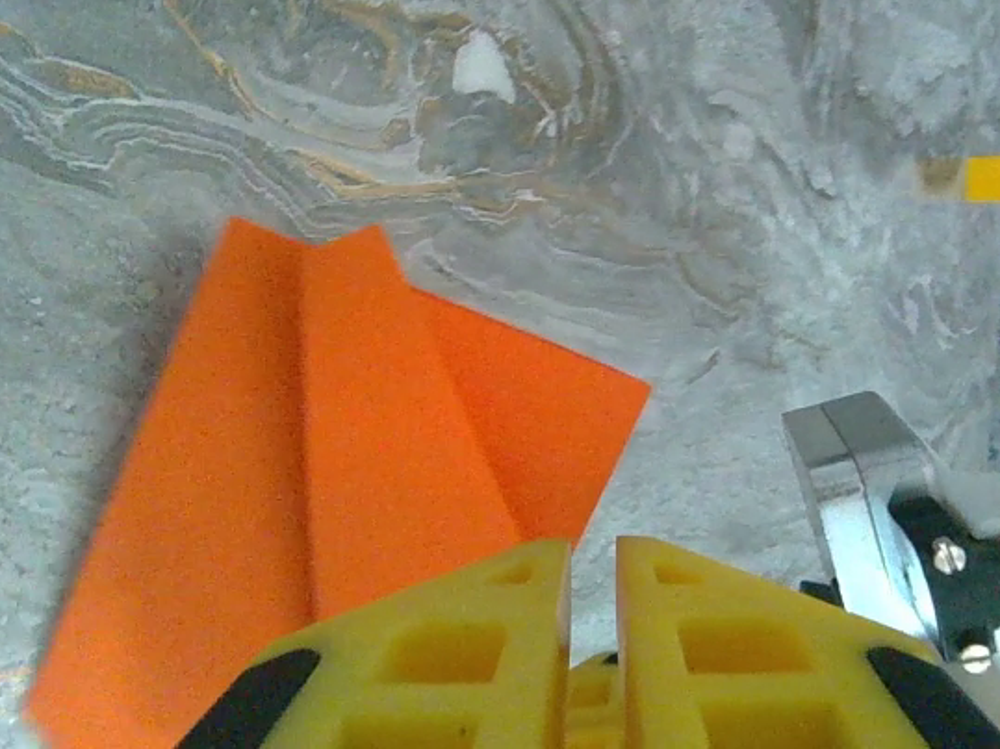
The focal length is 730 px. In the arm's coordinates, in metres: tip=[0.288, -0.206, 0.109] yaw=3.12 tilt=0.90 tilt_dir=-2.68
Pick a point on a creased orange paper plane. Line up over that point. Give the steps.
Creased orange paper plane: at (351, 438)
Going straight down, the gripper lands at: (323, 470)
Offset right in the picture ~ 0.005 m
Offset up in the picture ~ 0.005 m
Picture right, in the arm's axes = (cos(yaw), sin(yaw)) = (cos(3.12), sin(3.12)) = (-1.000, 0.022)
Picture up, in the arm's axes = (-sin(yaw), cos(yaw)) = (-0.022, -1.000)
Move = offset right * picture right + offset up * picture up = 0.005 * (-1.000, 0.022) + 0.005 * (-0.022, -1.000) = (-0.005, -0.005) m
Goal = tip + move = (0.288, -0.206) + (-0.005, -0.005) = (0.283, -0.211) m
Distance to move = sqrt((-0.005)**2 + (-0.005)**2) = 0.007 m
Lined up to begin with (within 0.02 m)? 0.007 < 0.02, so yes
